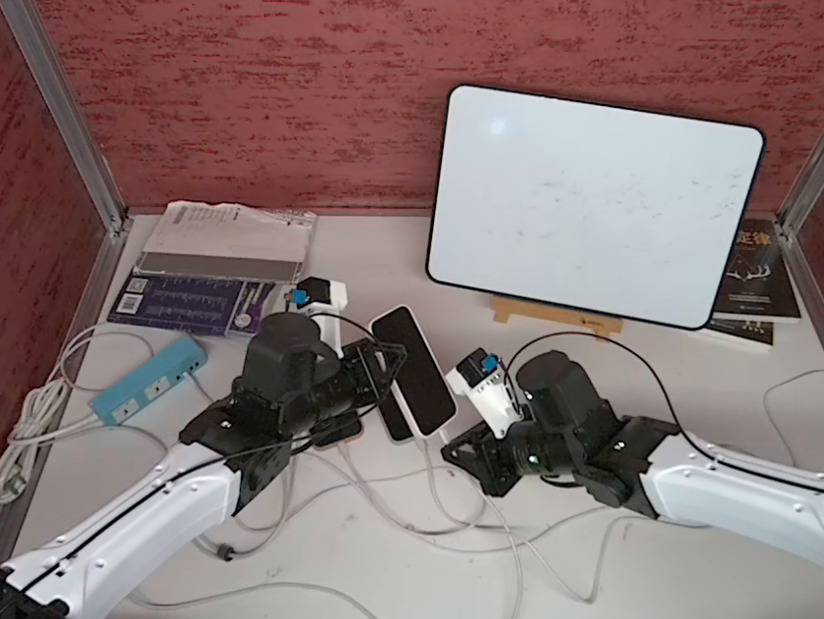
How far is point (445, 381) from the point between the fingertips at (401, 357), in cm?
6.3
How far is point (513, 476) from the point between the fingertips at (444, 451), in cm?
10.3
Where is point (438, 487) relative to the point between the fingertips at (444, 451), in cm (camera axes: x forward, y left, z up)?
8.1, 0.5, -6.6
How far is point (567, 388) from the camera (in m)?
0.663
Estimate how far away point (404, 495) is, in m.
0.914
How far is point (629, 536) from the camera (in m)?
0.886
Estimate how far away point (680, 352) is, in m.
1.039
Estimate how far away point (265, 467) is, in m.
0.614
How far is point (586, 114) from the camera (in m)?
0.942
